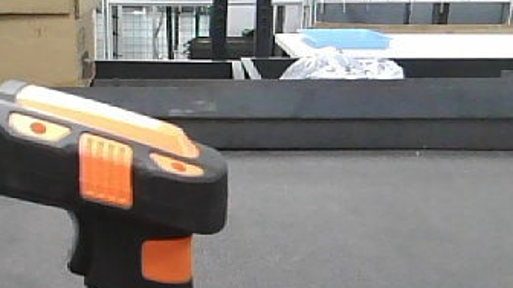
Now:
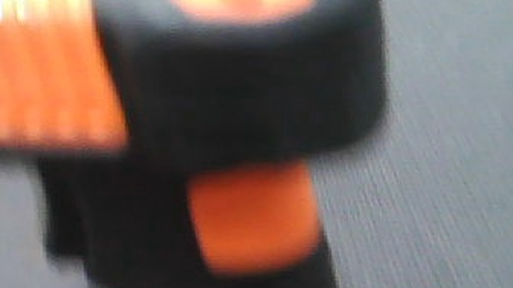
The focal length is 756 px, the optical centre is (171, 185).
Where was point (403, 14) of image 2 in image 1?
[267, 240]
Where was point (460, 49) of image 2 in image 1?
[296, 265]
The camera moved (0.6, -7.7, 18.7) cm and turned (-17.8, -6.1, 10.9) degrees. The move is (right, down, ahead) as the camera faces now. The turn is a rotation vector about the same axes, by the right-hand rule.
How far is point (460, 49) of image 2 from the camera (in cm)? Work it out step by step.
Match in image 1: (296, 265)
Lens distortion: small
Without the rotation = (296, 265) rotated by (17.8, 6.1, -10.9) degrees = (375, -7)
Disparity in x = 375 - 460 = -85 px
Pixels from centre = 375 - 171 = 204 px
Depth = (focal length * move right - pixels from centre * move ahead) / disparity = (756 * 0.6 - 204 * 18.7) / (-85) = (453.6 - 3814.8) / (-85) = -3361.2 / (-85) = 39.5 cm
